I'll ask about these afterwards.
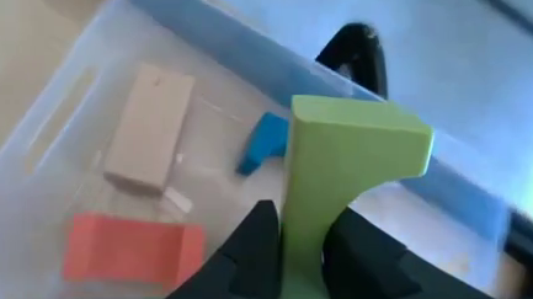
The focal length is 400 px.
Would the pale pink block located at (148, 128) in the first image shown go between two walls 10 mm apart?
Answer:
no
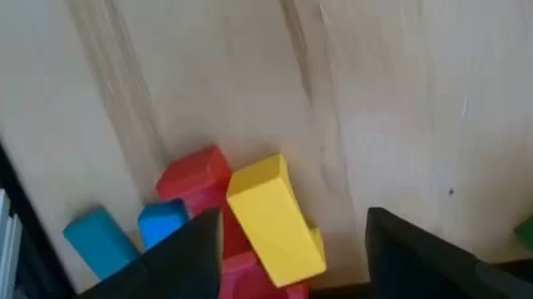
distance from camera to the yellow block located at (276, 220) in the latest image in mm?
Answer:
193 mm
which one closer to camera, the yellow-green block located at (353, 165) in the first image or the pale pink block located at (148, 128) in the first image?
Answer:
the yellow-green block
